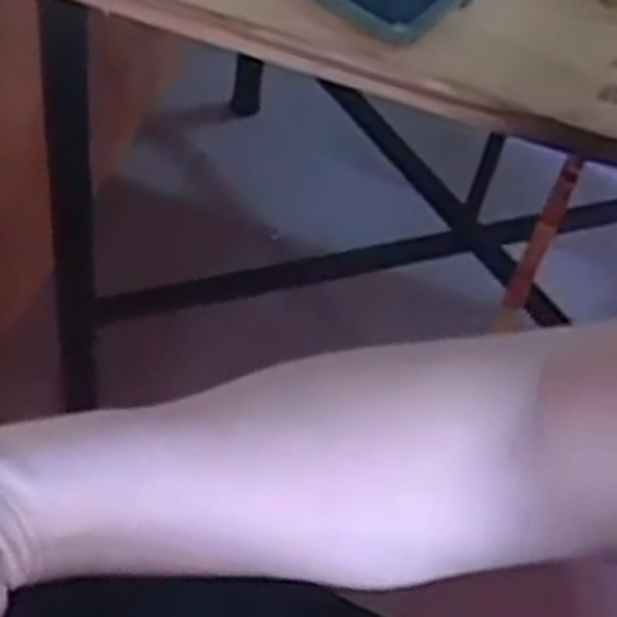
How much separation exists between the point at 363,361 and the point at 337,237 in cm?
109.1

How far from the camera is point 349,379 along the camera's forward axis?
398 millimetres

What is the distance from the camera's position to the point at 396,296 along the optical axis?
130.8cm

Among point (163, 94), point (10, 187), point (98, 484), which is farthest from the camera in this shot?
point (163, 94)

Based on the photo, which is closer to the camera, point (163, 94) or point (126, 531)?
point (126, 531)

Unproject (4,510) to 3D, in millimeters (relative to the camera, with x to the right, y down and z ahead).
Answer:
(-93, 62, 348)

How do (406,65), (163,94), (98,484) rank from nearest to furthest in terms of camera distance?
(98,484) → (406,65) → (163,94)

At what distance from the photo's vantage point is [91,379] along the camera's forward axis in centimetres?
119.6

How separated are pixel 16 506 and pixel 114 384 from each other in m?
0.87

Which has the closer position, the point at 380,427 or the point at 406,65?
the point at 380,427

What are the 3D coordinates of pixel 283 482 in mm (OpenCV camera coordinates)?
(-9, 57, 381)

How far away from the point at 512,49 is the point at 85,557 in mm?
328

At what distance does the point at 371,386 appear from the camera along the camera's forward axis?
1.298 ft

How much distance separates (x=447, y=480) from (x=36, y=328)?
0.97m

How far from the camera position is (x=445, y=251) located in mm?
1273

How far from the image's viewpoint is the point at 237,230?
4.822ft

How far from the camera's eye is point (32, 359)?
4.268 ft

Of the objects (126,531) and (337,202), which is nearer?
(126,531)

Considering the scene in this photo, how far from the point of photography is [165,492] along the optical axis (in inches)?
14.57

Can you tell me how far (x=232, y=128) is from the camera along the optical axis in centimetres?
146.1

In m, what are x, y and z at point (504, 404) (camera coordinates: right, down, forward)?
(0.066, 0.032, 0.394)

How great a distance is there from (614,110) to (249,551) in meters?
0.29

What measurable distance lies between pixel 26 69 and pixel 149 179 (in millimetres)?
432
